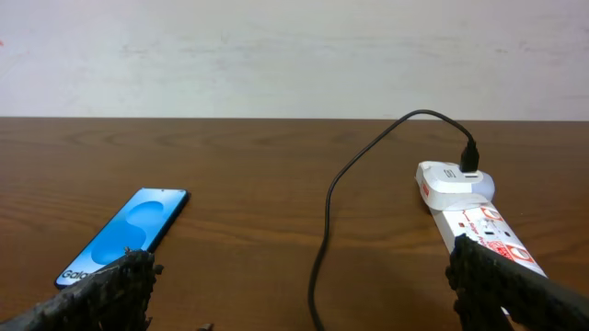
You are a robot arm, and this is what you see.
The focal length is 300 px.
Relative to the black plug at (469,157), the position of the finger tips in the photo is lower.
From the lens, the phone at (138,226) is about 34.6 centimetres away.
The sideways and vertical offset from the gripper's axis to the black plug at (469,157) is 19.4 centimetres to the right and 5.7 centimetres down.
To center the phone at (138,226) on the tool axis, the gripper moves 18.0 centimetres to the left and 13.9 centimetres down.
